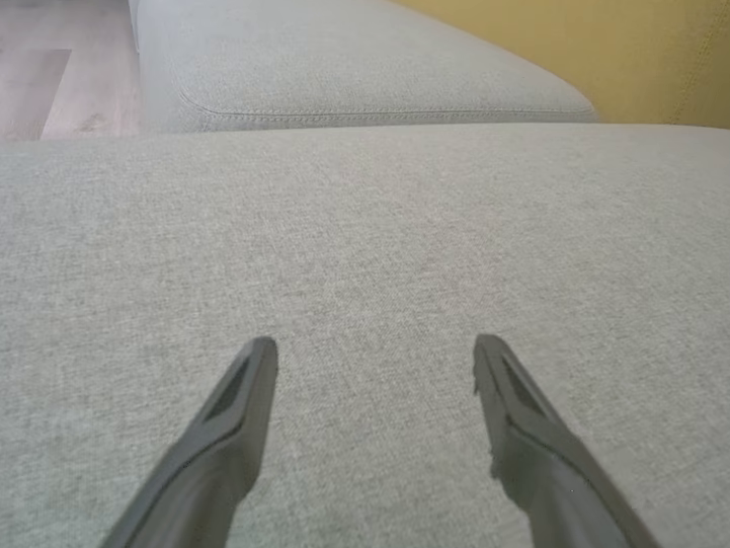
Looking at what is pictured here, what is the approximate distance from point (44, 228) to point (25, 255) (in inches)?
0.80

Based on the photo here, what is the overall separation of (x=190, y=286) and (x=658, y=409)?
0.515 ft

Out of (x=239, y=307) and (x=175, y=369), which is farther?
(x=239, y=307)

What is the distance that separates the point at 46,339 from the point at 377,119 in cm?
45.7

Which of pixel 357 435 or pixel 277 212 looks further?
pixel 277 212

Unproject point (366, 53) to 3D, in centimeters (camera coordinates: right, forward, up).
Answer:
(0.1, 62.0, 26.6)

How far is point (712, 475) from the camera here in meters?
0.132

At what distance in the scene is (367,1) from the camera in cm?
100.5

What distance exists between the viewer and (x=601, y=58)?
2.341 feet

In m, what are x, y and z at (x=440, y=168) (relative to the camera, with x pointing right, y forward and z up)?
(0.043, 0.284, 0.059)

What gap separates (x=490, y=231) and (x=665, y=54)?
1.920ft

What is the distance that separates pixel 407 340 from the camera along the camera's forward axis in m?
0.160

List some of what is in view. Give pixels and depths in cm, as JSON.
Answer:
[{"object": "mustard-yellow back cushion", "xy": [616, 6], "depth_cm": 68.8}]

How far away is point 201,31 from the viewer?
681 mm

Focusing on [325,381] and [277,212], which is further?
[277,212]

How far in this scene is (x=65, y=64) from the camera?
1.753 meters

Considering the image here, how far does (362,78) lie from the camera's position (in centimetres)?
57.1

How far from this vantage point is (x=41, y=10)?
2.467m
